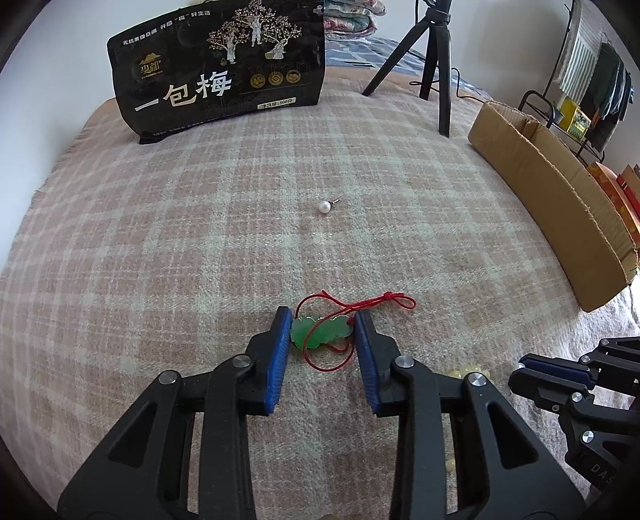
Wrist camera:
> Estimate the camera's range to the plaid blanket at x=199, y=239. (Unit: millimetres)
The plaid blanket at x=199, y=239 sits about 143 mm away.
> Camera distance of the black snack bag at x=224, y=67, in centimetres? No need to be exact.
It's roughly 19 cm from the lens.
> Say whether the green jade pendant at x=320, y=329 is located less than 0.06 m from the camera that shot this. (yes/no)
No
